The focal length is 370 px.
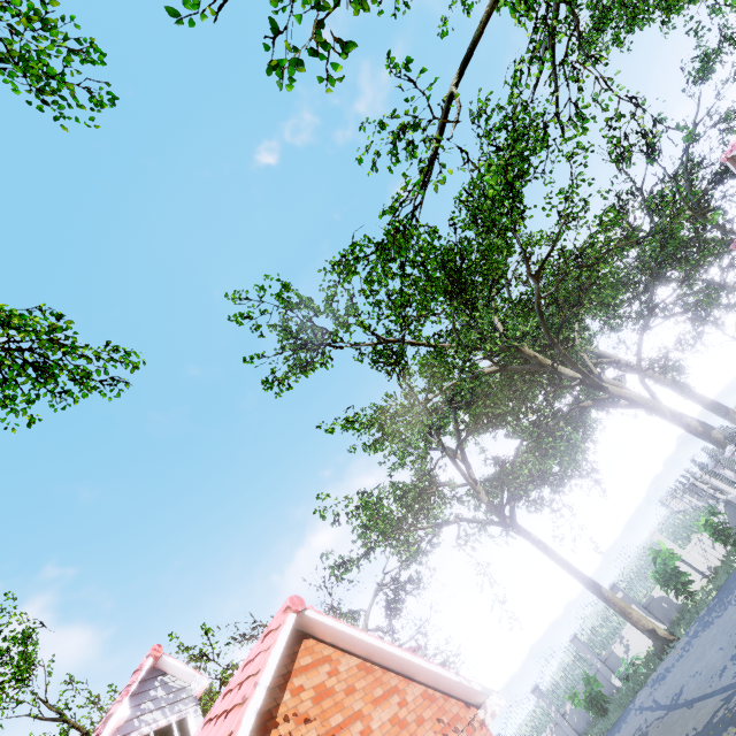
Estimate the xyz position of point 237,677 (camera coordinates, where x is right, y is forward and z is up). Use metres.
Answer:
(-1.97, 5.56, -4.68)

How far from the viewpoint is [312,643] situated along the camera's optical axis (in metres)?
5.70

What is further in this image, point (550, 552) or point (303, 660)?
point (550, 552)

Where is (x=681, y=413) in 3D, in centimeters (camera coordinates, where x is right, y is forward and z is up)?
(1231, 1445, -178)

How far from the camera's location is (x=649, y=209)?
12.3 meters

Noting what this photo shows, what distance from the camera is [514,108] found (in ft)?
37.6

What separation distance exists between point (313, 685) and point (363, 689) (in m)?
0.93

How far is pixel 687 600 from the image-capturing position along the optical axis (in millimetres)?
15266

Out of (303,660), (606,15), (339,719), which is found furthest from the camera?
(606,15)

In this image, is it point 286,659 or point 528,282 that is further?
point 528,282

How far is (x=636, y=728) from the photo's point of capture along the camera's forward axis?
1238cm

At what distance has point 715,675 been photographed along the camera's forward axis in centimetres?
987

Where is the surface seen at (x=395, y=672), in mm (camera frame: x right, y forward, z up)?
(454, 6180, -5108)

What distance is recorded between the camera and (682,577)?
52.5ft

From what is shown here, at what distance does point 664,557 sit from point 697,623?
2.31m

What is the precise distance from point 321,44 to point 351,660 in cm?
821

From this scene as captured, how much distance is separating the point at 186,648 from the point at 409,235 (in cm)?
2112

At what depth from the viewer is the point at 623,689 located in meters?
15.7

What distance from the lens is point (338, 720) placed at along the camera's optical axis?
4859 millimetres

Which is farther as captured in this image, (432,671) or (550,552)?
(550,552)

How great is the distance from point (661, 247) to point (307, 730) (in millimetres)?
23015

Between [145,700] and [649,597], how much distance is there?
67.9 ft

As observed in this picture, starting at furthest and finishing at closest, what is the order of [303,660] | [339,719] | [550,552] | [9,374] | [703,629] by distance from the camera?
[550,552], [703,629], [9,374], [303,660], [339,719]
